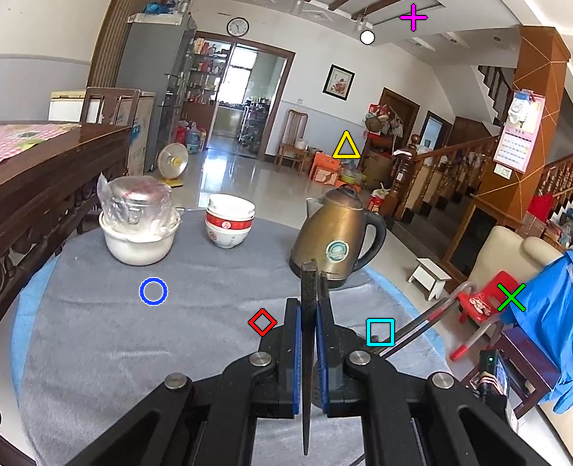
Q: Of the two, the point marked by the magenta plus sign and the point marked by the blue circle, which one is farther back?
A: the point marked by the magenta plus sign
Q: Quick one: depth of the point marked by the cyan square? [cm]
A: 52.1 cm
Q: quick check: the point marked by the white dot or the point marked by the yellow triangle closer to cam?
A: the point marked by the white dot
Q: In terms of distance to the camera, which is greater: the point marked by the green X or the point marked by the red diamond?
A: the point marked by the green X
